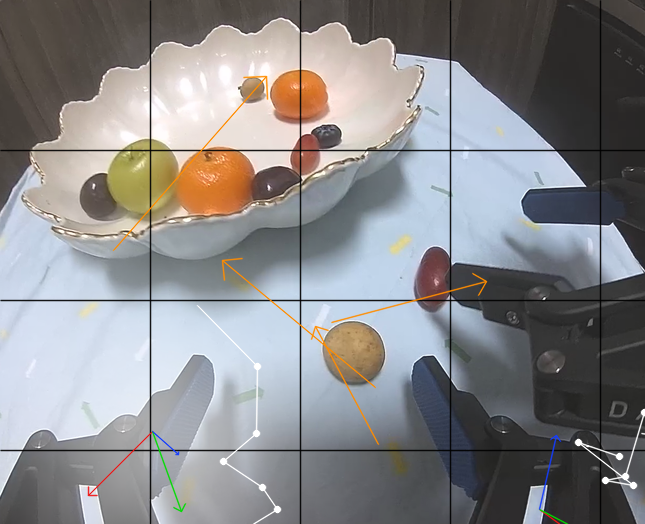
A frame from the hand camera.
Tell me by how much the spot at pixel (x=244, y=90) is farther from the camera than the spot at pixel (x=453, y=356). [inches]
4.6 inches
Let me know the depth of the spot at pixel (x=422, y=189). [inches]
8.1 inches
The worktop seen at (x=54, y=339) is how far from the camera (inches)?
5.8 inches
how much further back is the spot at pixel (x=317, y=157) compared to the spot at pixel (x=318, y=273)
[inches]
1.5 inches
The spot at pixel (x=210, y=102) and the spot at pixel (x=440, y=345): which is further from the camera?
the spot at pixel (x=210, y=102)
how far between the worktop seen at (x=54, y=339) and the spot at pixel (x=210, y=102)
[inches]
9.7 inches
